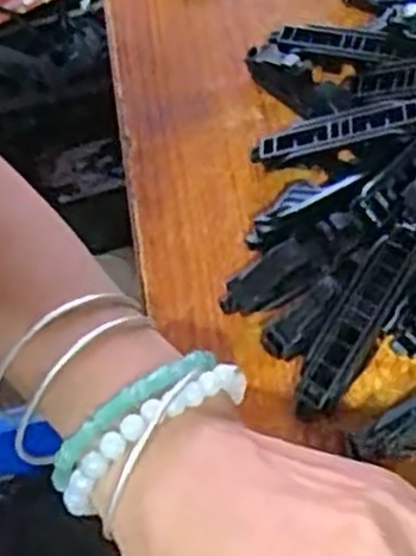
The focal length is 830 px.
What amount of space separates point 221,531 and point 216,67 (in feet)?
0.799

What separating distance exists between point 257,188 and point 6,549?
0.412 m

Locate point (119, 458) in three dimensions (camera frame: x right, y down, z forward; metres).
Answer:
(-0.026, 0.052, 0.264)

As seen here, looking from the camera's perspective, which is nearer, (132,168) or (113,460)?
(113,460)

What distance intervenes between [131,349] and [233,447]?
4.9 cm

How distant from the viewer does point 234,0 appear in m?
0.438

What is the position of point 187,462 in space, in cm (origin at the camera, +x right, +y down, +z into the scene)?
(-0.6, 5.3, 25.9)

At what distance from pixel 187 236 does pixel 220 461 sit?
13.2 centimetres

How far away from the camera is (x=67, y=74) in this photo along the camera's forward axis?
82.1 centimetres

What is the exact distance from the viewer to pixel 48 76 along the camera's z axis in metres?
0.824

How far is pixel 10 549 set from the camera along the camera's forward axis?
26.28 inches

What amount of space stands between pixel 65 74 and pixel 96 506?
0.624m

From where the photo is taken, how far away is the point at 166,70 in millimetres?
414

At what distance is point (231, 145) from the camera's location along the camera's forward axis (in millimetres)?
386

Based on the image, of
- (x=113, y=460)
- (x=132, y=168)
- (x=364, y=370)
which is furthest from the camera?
(x=132, y=168)

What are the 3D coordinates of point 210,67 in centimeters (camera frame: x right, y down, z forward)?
(0.1, -10.7, 41.3)

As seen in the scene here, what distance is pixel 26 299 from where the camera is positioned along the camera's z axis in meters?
0.286

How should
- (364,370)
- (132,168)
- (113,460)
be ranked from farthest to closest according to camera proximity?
(132,168)
(364,370)
(113,460)

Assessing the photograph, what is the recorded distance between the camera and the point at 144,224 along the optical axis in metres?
0.370

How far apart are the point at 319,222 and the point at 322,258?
15 mm

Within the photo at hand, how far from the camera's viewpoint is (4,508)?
2.225 ft

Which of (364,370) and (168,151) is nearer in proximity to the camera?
(364,370)

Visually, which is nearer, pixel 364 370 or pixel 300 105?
pixel 364 370
